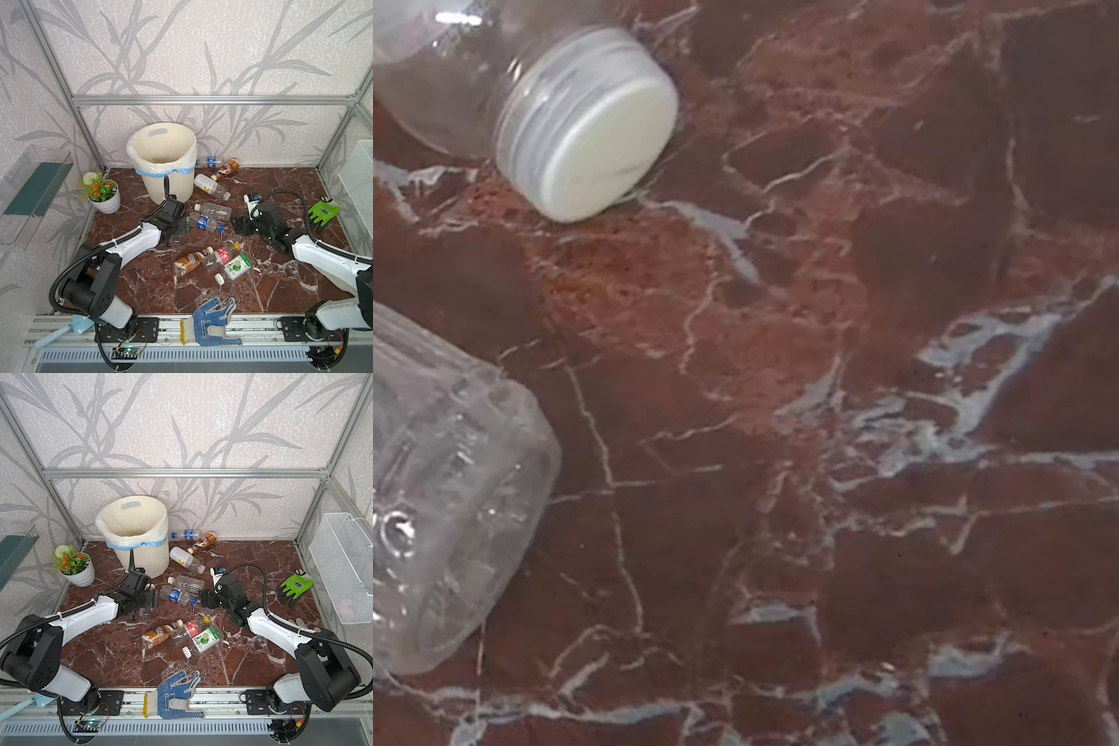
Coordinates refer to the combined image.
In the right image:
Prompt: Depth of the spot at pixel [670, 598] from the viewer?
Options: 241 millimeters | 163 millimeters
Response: 241 millimeters

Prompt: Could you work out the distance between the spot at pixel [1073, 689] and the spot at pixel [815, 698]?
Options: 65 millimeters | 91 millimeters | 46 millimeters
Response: 46 millimeters

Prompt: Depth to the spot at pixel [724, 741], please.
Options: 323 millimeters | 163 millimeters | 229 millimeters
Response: 229 millimeters

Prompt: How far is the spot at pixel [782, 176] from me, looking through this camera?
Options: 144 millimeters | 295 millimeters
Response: 295 millimeters

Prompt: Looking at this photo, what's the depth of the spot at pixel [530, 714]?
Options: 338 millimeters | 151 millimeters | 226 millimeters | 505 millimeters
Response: 226 millimeters

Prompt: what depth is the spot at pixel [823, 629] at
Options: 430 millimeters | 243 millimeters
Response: 243 millimeters

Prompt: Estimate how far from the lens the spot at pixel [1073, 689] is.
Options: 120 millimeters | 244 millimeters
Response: 244 millimeters

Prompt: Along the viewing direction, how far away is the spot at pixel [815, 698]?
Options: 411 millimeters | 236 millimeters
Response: 236 millimeters

